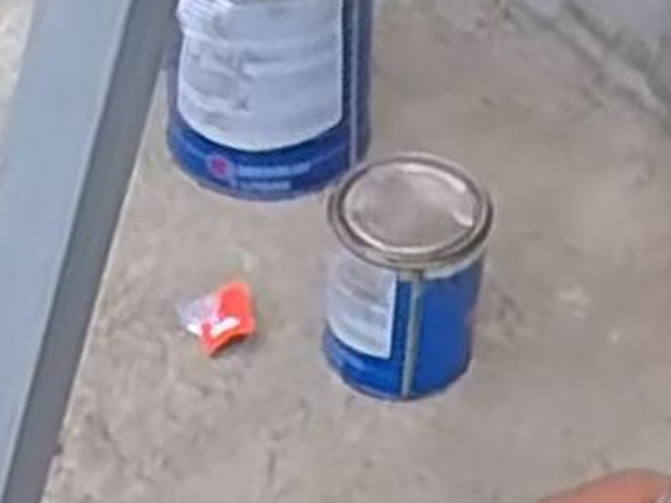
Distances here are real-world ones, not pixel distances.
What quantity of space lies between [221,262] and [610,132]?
33.6cm

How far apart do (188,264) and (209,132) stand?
0.098 m

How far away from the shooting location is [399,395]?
1.012m

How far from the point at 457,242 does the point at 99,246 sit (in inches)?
16.25

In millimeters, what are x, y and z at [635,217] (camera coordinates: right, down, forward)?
(224, -26, 1144)

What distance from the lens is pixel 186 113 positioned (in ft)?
3.615

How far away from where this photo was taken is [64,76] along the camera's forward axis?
0.548 meters

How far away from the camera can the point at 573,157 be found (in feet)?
3.931

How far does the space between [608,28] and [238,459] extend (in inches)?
18.78

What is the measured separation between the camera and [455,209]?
3.169 ft

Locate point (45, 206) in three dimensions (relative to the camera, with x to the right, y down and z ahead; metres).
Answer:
(-0.109, -0.017, 0.567)

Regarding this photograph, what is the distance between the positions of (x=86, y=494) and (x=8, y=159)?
0.439 meters

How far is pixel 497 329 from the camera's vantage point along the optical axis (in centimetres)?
107.3

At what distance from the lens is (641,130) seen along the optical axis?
120.7 cm

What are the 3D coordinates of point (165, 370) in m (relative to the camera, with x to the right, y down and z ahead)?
(-0.116, 0.081, 1.038)

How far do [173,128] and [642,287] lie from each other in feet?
1.209

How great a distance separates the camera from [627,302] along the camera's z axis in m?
1.095

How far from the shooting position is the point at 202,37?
1046 mm
